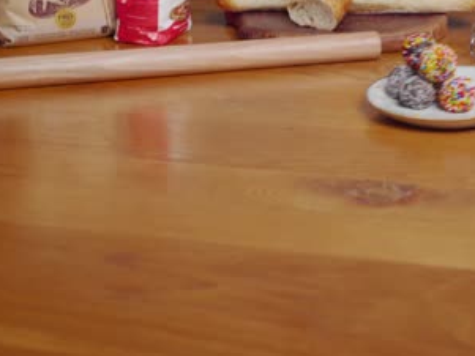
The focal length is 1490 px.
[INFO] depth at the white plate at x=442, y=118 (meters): 1.65
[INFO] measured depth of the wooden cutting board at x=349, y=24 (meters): 2.00
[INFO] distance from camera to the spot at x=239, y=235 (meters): 1.43
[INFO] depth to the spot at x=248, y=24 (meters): 1.97
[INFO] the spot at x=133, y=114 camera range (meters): 1.71
